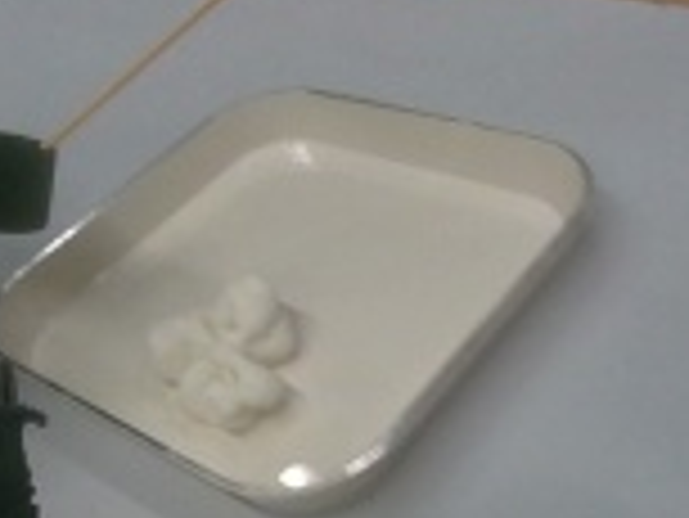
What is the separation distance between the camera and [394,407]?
25.9 cm

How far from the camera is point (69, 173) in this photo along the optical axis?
1.299 ft

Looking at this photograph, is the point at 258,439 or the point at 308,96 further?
the point at 308,96

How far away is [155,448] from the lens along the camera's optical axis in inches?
9.74

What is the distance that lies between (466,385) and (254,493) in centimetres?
6.7

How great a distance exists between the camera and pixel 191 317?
11.73 inches

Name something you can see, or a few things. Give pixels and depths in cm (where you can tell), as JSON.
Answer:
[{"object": "thin wooden skewer", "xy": [204, 6], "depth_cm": 46.9}, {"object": "white rectangular tray", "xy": [497, 277]}]

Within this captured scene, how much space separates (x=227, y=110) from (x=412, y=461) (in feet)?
0.563

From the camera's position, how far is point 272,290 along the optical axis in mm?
299

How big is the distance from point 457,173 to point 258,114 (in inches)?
3.29

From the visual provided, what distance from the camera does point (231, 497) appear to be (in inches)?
9.62

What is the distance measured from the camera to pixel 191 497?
0.252 meters

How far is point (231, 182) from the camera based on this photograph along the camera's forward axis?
14.24 inches

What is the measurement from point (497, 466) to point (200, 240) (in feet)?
0.471

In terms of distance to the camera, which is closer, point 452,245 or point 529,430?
point 529,430

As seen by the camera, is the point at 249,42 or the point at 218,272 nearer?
the point at 218,272

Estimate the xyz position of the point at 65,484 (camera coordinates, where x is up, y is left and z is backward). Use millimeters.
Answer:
(-62, 77, -264)

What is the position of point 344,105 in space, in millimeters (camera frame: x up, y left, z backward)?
(53, 0, -354)
